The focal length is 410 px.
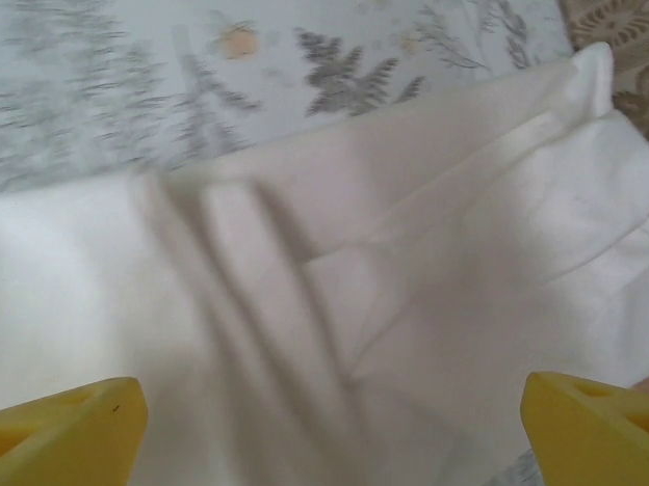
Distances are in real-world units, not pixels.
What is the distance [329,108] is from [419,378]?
0.14 m

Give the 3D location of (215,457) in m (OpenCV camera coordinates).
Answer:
(-0.035, 0.070, 0.132)

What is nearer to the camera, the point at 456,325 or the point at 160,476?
the point at 160,476

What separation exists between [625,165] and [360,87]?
0.442ft

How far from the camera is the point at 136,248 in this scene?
12.9 cm

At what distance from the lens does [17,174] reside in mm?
132

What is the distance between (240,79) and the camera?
0.17 meters

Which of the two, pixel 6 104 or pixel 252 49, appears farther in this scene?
pixel 252 49

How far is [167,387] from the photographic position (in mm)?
129

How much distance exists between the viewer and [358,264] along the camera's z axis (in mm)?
186

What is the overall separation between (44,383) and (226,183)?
0.293 ft

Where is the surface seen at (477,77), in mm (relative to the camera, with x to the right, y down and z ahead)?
(88, -95, 229)

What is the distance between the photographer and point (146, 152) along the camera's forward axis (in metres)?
0.15

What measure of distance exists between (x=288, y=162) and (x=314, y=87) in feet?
0.12

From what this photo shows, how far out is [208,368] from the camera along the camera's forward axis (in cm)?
13.3

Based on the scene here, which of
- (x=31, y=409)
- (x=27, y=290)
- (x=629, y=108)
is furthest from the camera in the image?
(x=629, y=108)

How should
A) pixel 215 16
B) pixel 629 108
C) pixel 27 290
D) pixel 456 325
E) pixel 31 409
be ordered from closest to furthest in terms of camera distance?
pixel 31 409, pixel 27 290, pixel 215 16, pixel 456 325, pixel 629 108

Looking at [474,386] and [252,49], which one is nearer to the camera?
[252,49]

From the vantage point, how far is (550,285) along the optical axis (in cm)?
24.4

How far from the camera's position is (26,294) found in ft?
0.40

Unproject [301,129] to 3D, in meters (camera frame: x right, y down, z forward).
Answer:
(-0.010, -0.050, 0.178)

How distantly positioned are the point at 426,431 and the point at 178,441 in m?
0.12

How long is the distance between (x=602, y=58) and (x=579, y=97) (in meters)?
0.03
